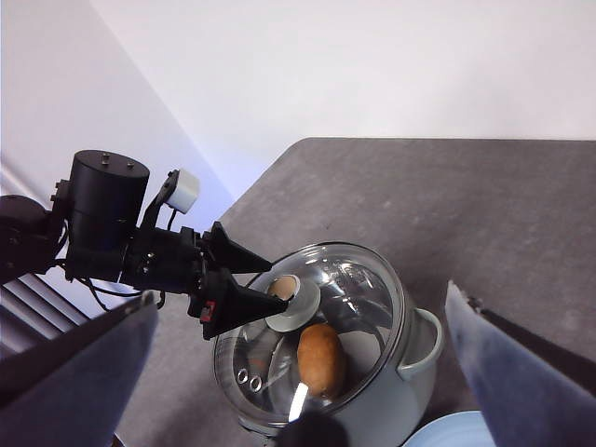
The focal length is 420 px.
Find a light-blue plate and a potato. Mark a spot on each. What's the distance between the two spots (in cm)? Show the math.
Light-blue plate: at (464, 428), depth ≈ 44.2 cm
Potato: at (321, 358), depth ≈ 47.4 cm
Gap across the image ≈ 16.1 cm
Depth gap = 47.4 - 44.2 = 3.2 cm
Distance = √(gap across the image² + depth gap²) = √(16.1² + 3.2²) = 16.4 cm
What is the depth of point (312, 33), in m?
0.885
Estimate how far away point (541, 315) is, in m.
0.507
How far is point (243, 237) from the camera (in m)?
0.926
